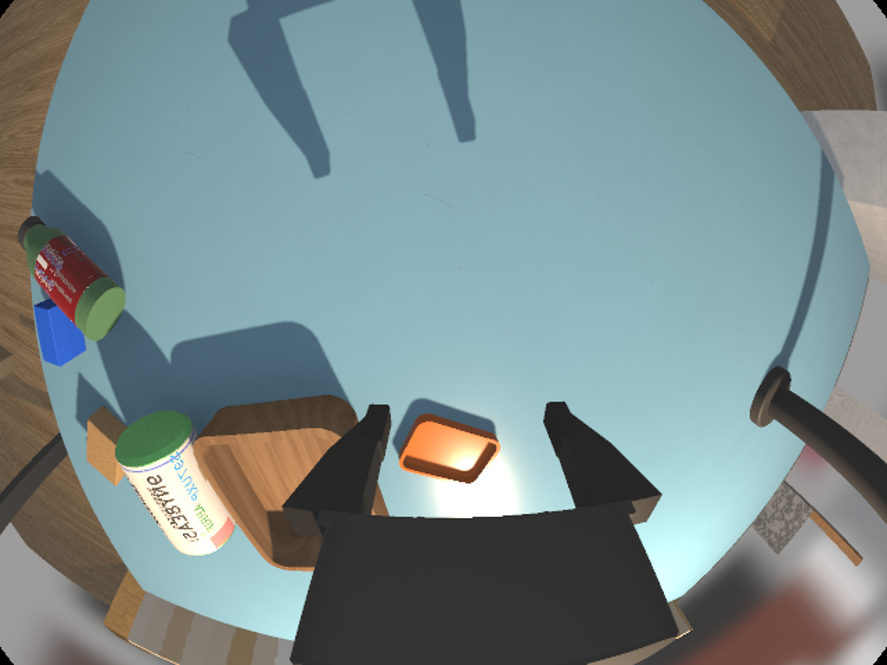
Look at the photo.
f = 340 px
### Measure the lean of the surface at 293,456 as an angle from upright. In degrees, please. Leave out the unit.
90

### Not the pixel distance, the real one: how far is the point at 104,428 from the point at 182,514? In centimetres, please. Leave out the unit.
13

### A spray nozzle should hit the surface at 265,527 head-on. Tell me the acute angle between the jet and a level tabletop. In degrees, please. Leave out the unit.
1

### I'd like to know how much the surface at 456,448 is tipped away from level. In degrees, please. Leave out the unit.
0

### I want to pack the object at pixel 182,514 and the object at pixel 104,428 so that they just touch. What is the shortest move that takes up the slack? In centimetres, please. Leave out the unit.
3

